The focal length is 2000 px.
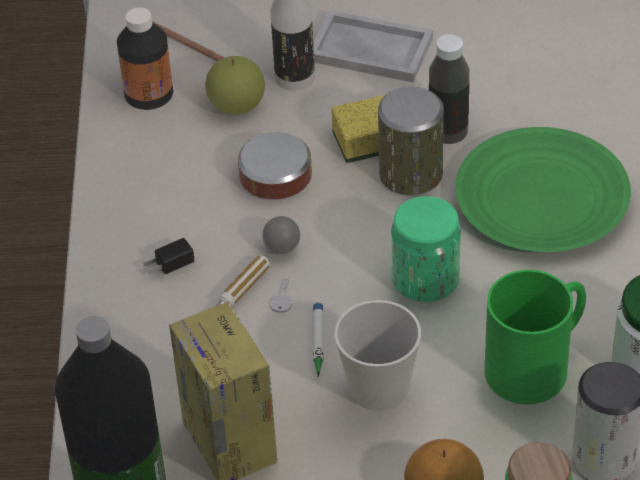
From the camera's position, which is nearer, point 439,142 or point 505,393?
point 505,393

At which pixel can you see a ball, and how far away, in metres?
[281,235], 2.226 metres

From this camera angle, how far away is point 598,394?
194.9 centimetres

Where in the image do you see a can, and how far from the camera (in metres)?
(607, 422), 1.947 metres

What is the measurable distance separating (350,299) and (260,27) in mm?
471

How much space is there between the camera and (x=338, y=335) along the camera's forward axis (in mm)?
2062

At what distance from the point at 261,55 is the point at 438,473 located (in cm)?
72.5

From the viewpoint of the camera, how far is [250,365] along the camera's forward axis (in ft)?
6.37

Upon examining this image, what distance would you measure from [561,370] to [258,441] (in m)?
0.33

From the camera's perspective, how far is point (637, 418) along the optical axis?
1958mm

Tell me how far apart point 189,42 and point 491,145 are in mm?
418

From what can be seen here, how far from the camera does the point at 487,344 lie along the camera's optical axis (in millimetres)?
2079

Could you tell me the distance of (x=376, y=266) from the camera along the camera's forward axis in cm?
223.9

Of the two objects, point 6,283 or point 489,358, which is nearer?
point 489,358

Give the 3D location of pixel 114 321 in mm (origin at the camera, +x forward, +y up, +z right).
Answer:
(2197, -89, -226)

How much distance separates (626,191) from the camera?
2.28 m

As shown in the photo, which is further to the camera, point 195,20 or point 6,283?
point 6,283

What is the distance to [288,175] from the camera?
2292 millimetres

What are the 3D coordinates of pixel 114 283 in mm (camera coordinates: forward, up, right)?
(2235, -49, -230)
